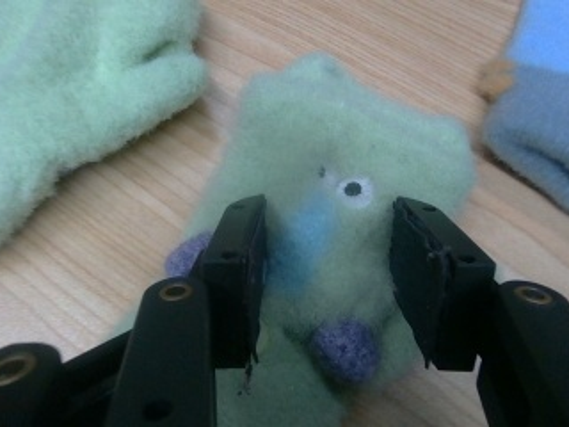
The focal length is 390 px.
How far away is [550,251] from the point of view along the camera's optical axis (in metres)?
0.122

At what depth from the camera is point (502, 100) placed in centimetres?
13.0

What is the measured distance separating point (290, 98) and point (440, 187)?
0.135 ft

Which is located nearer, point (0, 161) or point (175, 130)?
point (0, 161)

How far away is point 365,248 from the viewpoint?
3.48 inches

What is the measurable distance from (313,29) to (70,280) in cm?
12.4

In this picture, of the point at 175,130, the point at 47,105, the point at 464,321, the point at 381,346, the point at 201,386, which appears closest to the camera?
the point at 201,386

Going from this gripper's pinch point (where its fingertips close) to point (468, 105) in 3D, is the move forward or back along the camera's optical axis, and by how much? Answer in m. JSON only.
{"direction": "forward", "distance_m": 0.030}

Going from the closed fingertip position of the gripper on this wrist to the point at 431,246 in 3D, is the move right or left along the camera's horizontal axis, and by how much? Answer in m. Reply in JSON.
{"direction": "right", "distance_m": 0.017}

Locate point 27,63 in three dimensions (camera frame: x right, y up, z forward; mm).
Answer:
(-76, 44, 115)

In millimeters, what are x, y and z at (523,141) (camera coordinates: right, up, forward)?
(74, 22, 118)

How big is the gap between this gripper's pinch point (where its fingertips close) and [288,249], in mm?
23

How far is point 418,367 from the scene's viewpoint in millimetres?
106

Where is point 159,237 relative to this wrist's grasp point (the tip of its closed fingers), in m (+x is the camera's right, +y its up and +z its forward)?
(-0.048, -0.001, 0.005)

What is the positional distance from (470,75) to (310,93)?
0.289 ft

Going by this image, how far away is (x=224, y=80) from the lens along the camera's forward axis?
14.0cm

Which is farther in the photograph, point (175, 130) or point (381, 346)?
point (175, 130)

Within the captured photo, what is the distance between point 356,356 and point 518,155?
0.085 metres

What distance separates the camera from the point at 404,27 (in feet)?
0.510

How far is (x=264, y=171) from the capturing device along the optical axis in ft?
0.309

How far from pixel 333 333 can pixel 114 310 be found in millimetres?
62

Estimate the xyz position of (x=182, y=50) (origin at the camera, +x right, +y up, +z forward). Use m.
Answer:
(-0.032, 0.052, 0.123)

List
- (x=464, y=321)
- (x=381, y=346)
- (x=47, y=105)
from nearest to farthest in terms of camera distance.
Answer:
(x=464, y=321) < (x=381, y=346) < (x=47, y=105)

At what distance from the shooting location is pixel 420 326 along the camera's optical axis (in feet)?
0.246

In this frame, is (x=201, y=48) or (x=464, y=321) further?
(x=201, y=48)

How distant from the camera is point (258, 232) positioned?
0.081 meters

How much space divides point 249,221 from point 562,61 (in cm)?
13.8
